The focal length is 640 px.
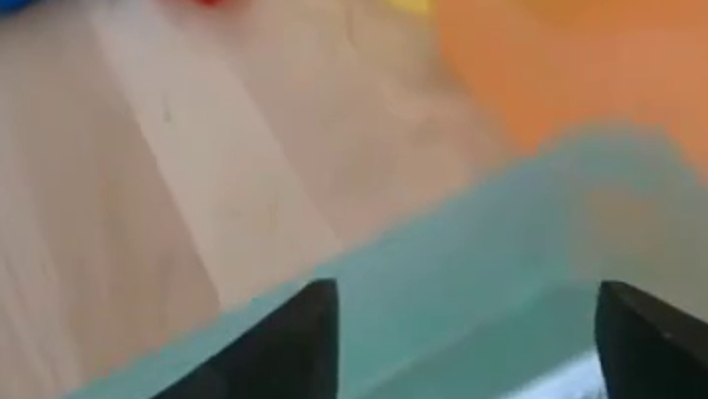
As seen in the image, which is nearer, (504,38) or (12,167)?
(504,38)

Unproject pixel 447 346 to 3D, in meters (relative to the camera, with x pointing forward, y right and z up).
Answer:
(0.211, 0.031, -0.049)

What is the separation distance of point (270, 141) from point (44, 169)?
9.1cm

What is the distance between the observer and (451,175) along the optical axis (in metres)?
0.248

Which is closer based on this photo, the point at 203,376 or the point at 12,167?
the point at 203,376

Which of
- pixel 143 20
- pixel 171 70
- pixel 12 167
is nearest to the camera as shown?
pixel 12 167

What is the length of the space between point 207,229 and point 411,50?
0.119 m

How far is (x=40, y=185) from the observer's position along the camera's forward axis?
26.5 cm

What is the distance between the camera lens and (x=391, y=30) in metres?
0.295

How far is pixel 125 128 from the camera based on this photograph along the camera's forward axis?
277 millimetres

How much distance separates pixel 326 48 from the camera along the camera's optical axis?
0.960ft

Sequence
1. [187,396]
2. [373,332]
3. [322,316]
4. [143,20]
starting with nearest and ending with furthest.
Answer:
[187,396] < [322,316] < [373,332] < [143,20]

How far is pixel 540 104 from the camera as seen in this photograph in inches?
9.33

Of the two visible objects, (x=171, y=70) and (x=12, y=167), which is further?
(x=171, y=70)

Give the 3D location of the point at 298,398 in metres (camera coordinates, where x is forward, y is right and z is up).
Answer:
(0.077, -0.006, -0.024)

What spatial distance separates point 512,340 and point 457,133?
0.090 m

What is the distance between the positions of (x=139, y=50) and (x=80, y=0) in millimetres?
54

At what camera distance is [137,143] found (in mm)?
272

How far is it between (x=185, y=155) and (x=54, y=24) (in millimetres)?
114

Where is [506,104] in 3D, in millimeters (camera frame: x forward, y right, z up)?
(244, 60, 37)

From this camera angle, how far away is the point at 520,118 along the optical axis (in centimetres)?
24.3

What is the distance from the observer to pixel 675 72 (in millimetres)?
275

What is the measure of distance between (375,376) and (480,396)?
34 mm
